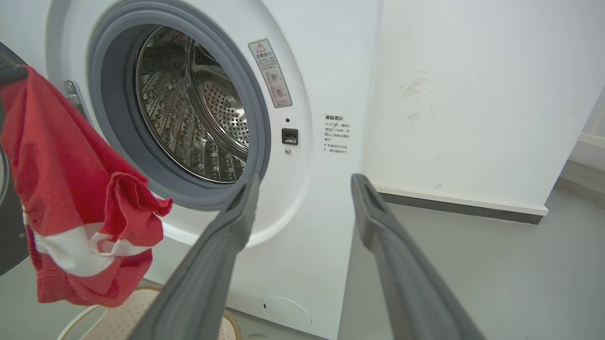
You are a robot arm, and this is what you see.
Could you tell me how far apart the spot at column 269, row 86 and the dark skirting at column 463, row 208 really are in inches?
=> roughly 36.2 inches
distance camera the dark skirting at column 463, row 208
Report lengths in inches.
=> roughly 34.5 inches
I need to know: is the spot at column 269, row 86 over 5 inches from the camera? Yes or no?
=> yes
I wonder if the spot at column 357, row 146 is further away from the camera than the spot at column 557, row 203. Yes or no?
=> no
